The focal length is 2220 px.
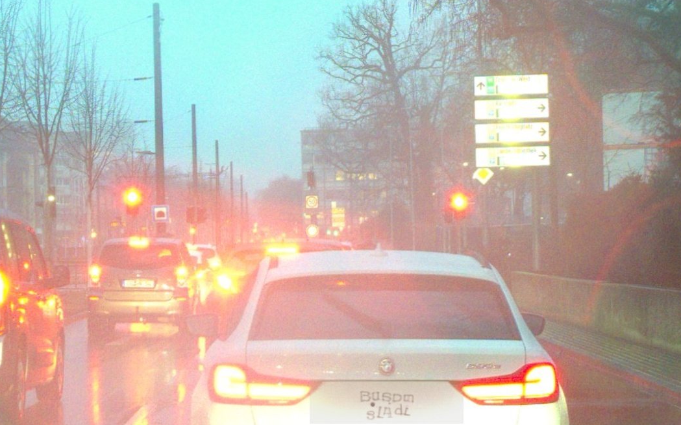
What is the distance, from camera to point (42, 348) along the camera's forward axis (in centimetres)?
1744

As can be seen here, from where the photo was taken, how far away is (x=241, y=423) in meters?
9.96

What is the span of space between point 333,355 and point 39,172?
788cm

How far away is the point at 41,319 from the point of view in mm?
17427

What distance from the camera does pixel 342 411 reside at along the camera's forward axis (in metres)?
9.88

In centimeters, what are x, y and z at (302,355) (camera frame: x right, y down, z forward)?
(-17, 64, 995)

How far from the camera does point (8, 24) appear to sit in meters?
40.9

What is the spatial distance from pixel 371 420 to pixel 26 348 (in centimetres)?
795

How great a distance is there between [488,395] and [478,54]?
4340 cm

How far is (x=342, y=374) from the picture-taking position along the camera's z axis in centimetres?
994

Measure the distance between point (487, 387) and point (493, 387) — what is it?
32 mm

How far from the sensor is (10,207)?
17491 millimetres

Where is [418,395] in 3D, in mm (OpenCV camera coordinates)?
(348, 812, 9914)

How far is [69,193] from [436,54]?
35977 millimetres

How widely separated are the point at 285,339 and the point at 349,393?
1.23 feet

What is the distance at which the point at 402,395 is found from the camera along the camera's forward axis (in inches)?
391

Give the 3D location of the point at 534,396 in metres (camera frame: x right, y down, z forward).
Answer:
(0.87, 0.82, 9.94)

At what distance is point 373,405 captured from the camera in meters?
9.95
